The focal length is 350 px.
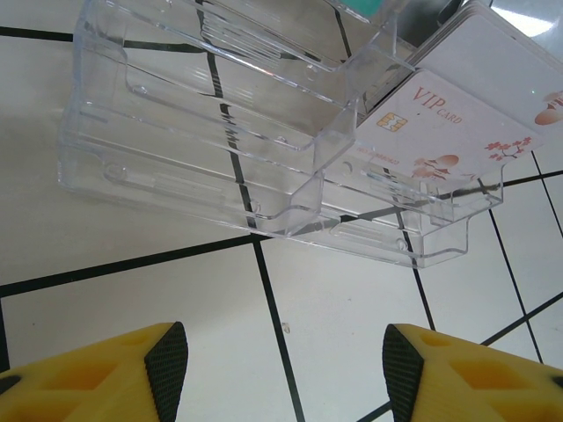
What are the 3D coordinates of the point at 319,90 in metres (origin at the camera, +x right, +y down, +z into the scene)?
(0.024, -0.074, 0.210)

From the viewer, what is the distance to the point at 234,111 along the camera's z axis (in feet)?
0.585

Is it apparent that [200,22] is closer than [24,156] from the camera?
No

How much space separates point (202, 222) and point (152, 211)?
0.87 inches

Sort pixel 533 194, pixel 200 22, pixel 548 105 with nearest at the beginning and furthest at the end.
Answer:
pixel 548 105 → pixel 200 22 → pixel 533 194

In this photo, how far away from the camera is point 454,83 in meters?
0.140

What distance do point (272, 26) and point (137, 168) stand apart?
121 millimetres

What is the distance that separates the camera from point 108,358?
0.071 metres

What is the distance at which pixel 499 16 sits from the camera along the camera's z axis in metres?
0.125

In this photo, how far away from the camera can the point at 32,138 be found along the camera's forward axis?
132 mm

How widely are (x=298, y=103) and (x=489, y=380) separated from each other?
6.53 inches

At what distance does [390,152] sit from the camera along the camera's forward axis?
17.2cm

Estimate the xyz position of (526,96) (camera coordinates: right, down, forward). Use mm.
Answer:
(107, -51, 150)

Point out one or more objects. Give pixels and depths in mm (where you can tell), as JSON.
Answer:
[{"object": "clear tray", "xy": [220, 167]}, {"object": "whitish card", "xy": [475, 114], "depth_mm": 152}]

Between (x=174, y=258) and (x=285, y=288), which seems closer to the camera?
(x=174, y=258)

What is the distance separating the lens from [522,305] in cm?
25.7

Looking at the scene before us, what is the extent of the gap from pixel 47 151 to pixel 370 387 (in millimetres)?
183

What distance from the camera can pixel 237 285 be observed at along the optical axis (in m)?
0.157
